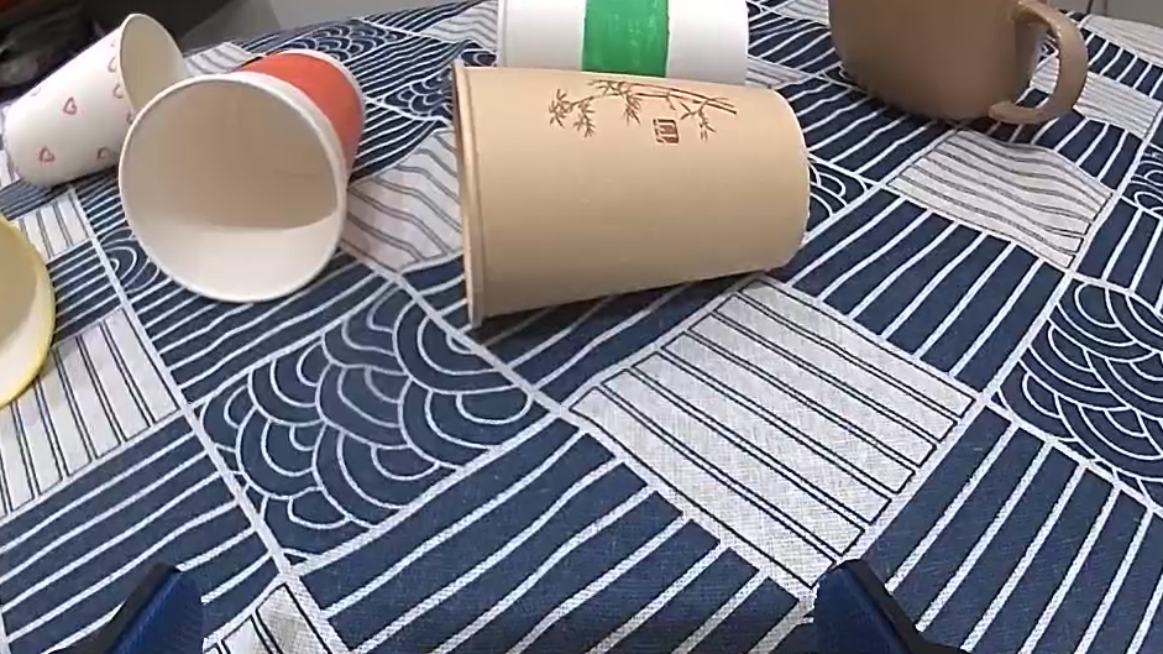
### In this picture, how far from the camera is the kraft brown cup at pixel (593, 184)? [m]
About 0.17 m.

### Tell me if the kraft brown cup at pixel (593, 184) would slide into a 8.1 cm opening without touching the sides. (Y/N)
Y.

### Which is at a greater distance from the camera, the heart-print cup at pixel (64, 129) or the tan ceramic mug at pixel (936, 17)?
The heart-print cup.

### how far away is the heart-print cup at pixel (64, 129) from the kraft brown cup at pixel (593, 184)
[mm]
About 287 mm.

